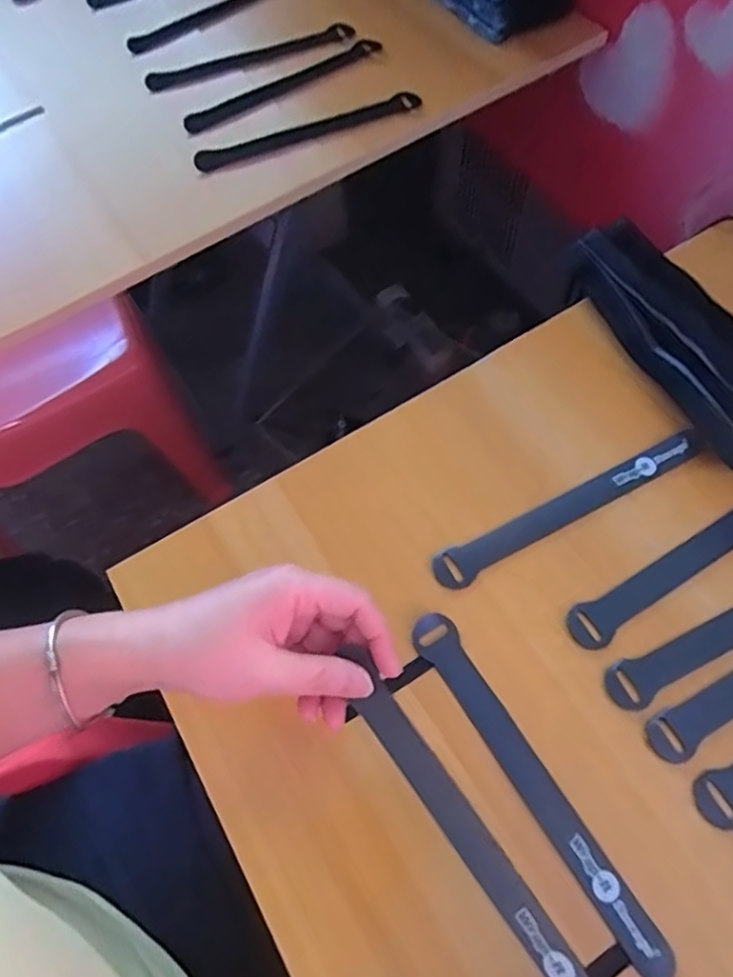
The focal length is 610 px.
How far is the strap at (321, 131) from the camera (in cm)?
51.3
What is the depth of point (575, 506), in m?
0.387
